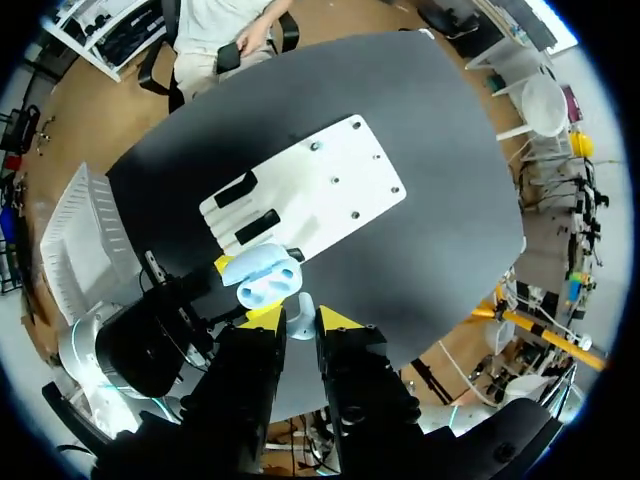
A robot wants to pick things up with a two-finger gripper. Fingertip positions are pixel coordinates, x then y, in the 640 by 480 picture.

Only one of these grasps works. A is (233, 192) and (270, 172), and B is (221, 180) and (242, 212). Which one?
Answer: B

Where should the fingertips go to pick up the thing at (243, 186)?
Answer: [[232, 180], [246, 204]]

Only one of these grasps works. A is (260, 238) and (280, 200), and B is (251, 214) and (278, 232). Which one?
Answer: B

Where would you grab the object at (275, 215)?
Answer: [[251, 214], [266, 238]]

